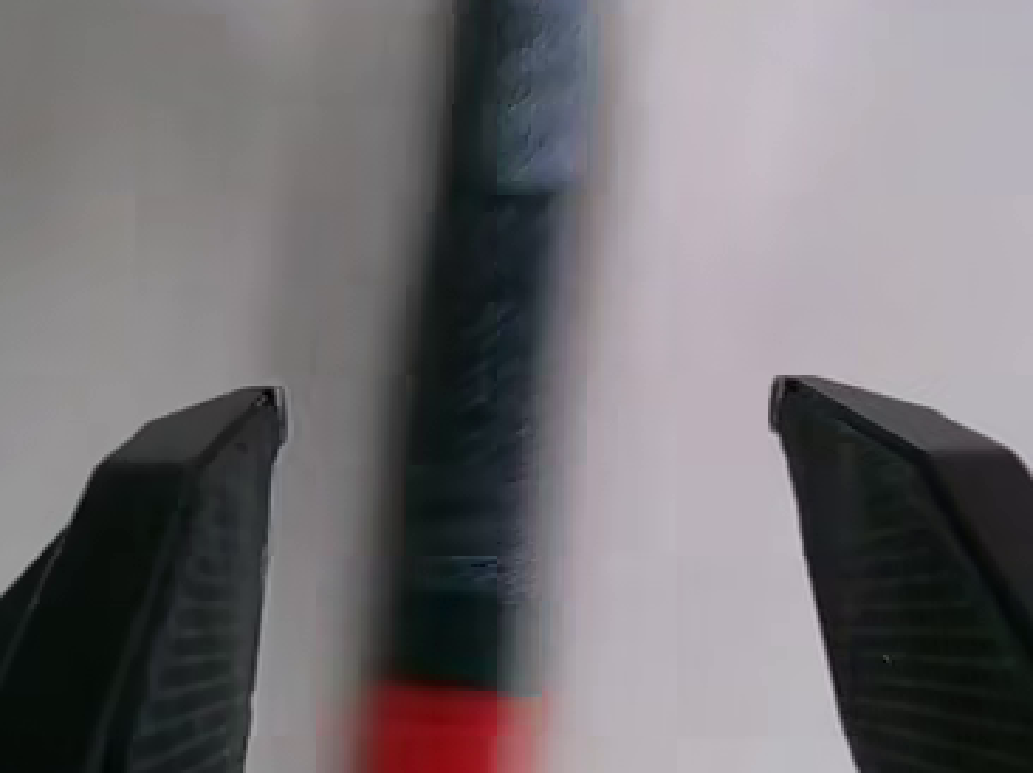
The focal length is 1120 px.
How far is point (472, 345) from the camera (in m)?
0.147
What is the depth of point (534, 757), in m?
0.142
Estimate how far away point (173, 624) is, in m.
0.067
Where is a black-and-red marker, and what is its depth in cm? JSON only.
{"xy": [455, 695], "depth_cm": 13.8}
